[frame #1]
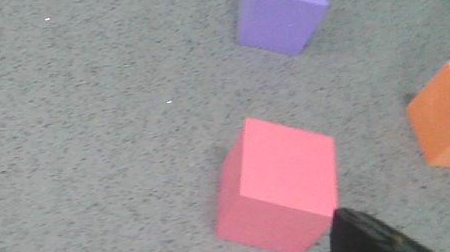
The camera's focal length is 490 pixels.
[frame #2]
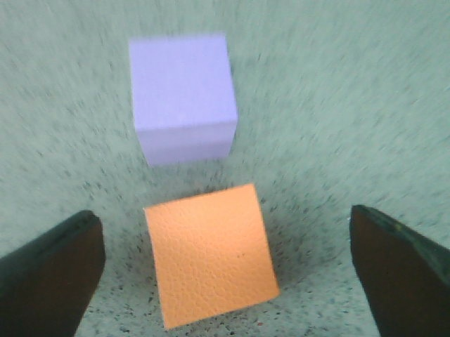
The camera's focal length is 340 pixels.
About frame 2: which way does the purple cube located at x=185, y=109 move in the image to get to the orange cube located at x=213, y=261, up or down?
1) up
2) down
2
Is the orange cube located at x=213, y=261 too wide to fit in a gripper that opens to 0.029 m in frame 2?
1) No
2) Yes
2
